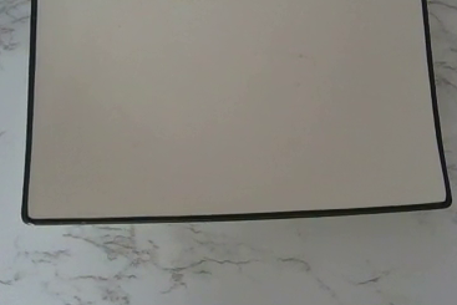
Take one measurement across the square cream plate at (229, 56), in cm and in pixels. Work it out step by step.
Physical size ≈ 21.7 cm
Edge pixels: (32, 25), (427, 25)
Size in pixels = 427 − 32 = 395 px
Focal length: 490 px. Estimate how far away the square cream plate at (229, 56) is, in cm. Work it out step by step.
Depth = focal length × physical size / size in pixels = 490 × 21.7 / 395 = 26.9 cm
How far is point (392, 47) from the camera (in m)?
0.279
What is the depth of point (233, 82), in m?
0.275
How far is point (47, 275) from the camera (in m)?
0.258
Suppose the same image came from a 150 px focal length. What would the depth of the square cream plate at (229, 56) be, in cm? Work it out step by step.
Depth = focal length × physical size / size in pixels = 150 × 21.7 / 395 = 8.2 cm
